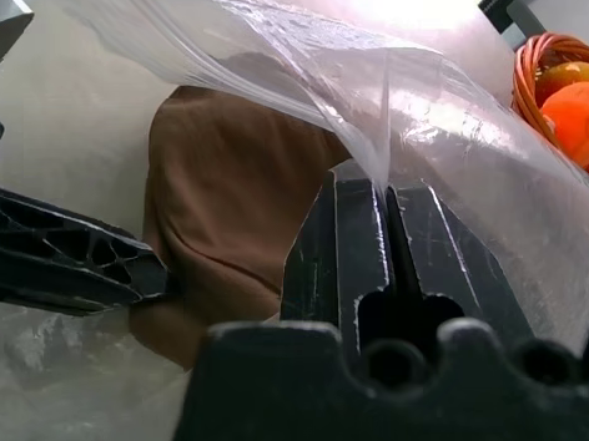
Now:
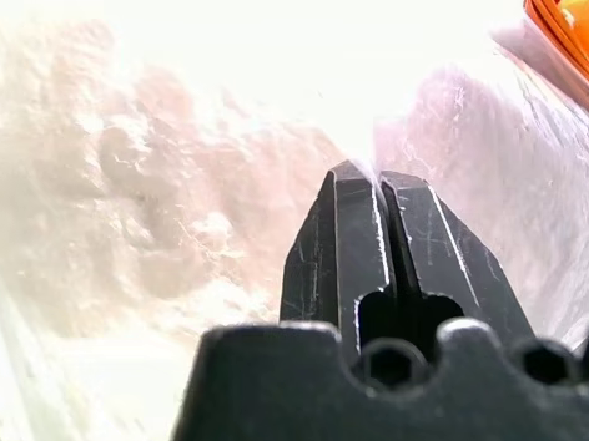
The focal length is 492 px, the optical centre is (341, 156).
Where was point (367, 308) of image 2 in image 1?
on the gripper
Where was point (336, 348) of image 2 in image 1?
on the gripper
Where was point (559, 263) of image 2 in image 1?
hidden
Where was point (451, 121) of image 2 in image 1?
hidden
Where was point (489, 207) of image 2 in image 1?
hidden
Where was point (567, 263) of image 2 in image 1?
hidden
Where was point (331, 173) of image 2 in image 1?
on the gripper
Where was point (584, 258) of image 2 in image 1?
hidden
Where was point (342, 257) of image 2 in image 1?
on the gripper
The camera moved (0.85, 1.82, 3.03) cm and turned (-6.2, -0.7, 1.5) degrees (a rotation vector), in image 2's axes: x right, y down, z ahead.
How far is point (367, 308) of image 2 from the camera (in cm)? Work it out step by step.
Same point in image 1: it moves with the camera, so can't triangulate
Depth by eye ~ 6.3 cm
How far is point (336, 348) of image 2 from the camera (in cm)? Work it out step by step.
Same point in image 1: it moves with the camera, so can't triangulate
Depth by eye ~ 5.4 cm
